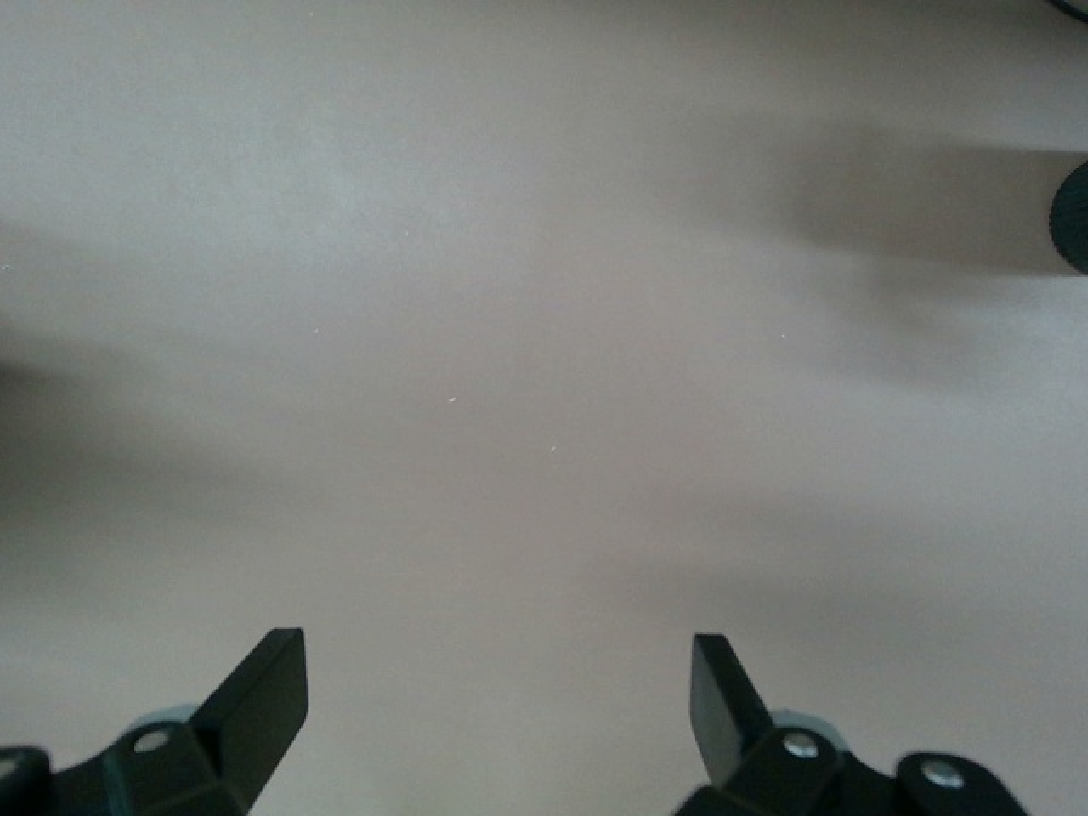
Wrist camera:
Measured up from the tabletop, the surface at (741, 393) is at 0.0 in.
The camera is 22.1 in above the tabletop.
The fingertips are 16.1 in off the tabletop.
